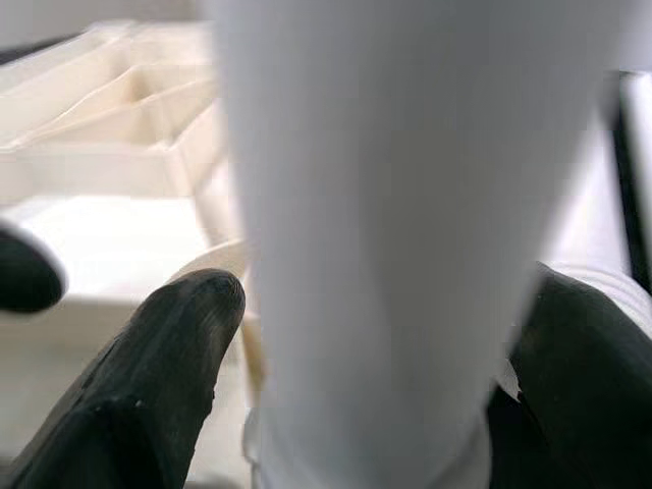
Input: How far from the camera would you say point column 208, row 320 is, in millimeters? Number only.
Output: 75
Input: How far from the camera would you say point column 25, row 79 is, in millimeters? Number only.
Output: 344
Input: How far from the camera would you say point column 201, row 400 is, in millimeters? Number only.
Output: 75
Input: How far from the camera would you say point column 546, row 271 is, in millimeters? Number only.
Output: 77
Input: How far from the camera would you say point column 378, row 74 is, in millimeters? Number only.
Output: 66
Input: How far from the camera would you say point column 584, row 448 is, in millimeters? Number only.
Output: 62
